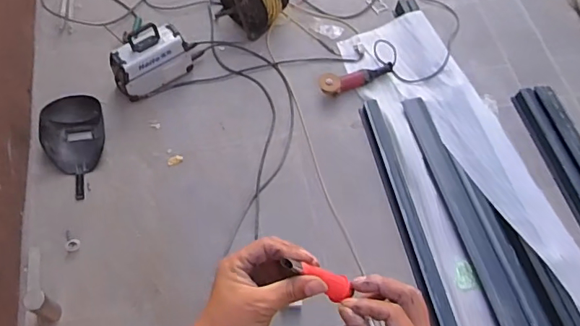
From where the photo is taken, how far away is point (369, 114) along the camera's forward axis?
6.462ft

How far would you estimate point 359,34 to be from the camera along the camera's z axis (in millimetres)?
2188

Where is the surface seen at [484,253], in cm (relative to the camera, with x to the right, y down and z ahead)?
(66.5, 31.3, 171.3)

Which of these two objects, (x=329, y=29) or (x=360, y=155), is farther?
(x=329, y=29)

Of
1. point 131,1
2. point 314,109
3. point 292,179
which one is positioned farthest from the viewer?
point 131,1

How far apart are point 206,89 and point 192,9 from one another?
1.456ft

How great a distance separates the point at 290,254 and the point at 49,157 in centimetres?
161.7

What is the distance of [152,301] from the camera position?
1572 mm

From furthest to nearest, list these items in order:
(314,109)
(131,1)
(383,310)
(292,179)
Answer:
(131,1)
(314,109)
(292,179)
(383,310)

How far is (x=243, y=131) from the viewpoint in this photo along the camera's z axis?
195.5cm

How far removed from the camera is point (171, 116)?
6.502 ft

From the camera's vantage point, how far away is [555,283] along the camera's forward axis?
1674mm

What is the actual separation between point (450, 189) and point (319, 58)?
77.9 centimetres

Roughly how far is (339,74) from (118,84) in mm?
905

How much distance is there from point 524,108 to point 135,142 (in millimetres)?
1557

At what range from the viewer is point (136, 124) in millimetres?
1927

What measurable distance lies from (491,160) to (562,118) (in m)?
0.351

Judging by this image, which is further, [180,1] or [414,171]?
[180,1]

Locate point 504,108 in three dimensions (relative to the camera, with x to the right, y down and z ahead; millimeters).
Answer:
(862, -217, 2045)

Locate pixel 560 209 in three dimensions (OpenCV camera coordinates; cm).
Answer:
(99.2, 17.3, 186.3)

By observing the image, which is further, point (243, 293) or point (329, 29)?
point (329, 29)

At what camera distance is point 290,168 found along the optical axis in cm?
185.5

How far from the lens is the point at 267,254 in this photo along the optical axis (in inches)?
18.40
